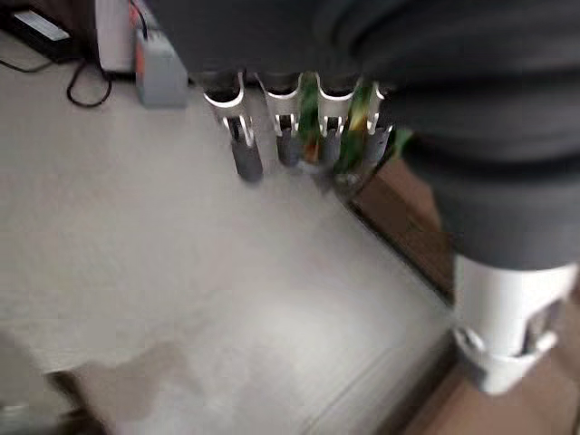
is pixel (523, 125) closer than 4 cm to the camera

no

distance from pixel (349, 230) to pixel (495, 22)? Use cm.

The distance of pixel (349, 230) from pixel (495, 22) is about 86.1 cm.

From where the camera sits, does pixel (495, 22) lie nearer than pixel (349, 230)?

yes

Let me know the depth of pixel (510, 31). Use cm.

The depth of pixel (510, 31) is 8.3 cm.

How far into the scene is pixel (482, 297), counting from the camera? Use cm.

The depth of pixel (482, 297) is 18.3 cm.

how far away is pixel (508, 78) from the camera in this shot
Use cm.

Seen from the camera, pixel (508, 78) lies at a depth of 9.2 cm.

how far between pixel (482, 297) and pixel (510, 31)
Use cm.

The distance of pixel (482, 297) from pixel (510, 31) is about 15.3 cm.

